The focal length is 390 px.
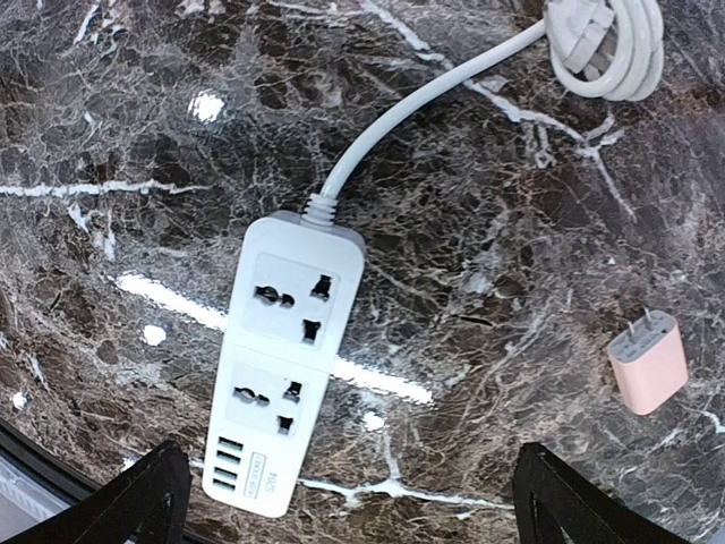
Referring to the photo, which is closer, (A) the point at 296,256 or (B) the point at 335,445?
(A) the point at 296,256

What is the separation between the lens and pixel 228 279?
185mm

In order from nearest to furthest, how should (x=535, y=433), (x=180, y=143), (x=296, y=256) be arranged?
1. (x=296, y=256)
2. (x=180, y=143)
3. (x=535, y=433)

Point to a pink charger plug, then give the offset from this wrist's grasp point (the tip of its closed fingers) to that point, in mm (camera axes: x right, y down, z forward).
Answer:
(648, 362), offset (153, -6, 63)

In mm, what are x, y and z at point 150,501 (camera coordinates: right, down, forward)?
(-46, 53, 70)

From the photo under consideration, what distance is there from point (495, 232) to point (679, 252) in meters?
0.12

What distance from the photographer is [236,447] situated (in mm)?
175

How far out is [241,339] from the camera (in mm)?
158

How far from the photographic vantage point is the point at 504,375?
0.19 m

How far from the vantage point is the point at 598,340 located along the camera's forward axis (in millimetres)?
183

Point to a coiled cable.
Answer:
[600,45]

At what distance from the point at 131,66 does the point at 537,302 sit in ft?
0.80

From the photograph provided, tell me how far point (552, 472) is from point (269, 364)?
119 mm

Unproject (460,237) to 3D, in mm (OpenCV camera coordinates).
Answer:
(50, -16, 175)

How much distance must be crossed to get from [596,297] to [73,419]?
343mm

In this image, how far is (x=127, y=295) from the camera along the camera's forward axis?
19.0 centimetres

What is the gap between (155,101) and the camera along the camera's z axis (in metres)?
0.17

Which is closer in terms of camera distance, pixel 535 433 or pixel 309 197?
pixel 309 197

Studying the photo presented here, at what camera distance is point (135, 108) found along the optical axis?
167mm

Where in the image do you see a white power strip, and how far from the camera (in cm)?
[283, 363], 16.0 cm
